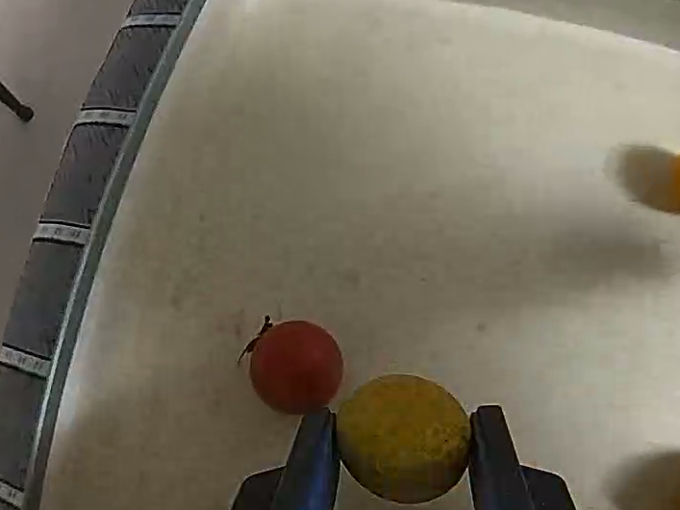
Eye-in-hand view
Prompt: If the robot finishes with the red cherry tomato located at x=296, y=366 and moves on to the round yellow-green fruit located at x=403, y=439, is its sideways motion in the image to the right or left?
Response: right

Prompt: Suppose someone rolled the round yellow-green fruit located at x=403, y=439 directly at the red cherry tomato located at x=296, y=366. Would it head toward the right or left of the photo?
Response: left

